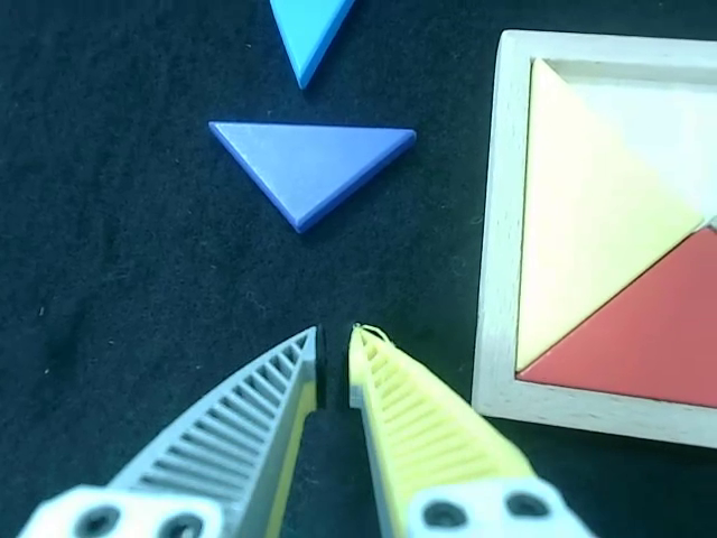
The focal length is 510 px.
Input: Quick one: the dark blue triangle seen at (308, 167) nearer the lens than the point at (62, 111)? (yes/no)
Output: yes
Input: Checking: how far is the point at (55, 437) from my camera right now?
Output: 150 mm
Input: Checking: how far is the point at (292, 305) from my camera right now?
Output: 153 mm
